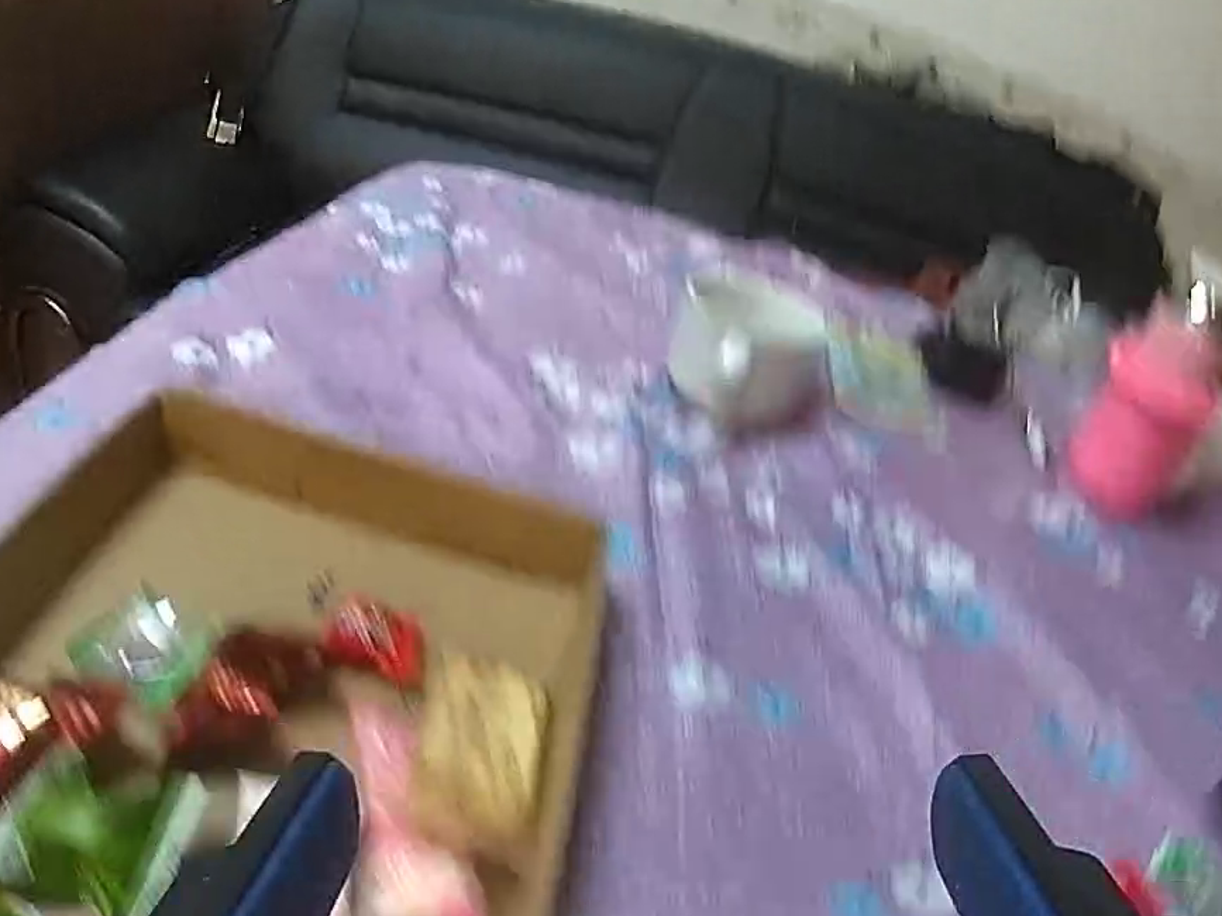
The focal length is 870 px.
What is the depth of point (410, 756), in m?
0.238
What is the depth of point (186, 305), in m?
0.426
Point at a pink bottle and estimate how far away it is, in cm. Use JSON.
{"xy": [1159, 398], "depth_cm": 49.3}
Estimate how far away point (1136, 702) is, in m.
0.386
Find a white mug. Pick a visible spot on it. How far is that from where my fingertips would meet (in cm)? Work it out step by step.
Where the fingertips would meet: pixel (643, 756), depth ≈ 13.1 cm
White mug: pixel (751, 340), depth ≈ 44.4 cm
Forward = object depth − fingertip depth = 44.4 − 13.1 = 31.3 cm
Right of the fingertips ≈ 5.6 cm
Down from the fingertips ≈ -13.3 cm
Total distance = √(forward² + right² + down²) = √(31.3² + 5.6² + (-13.3)²) = 34.5 cm
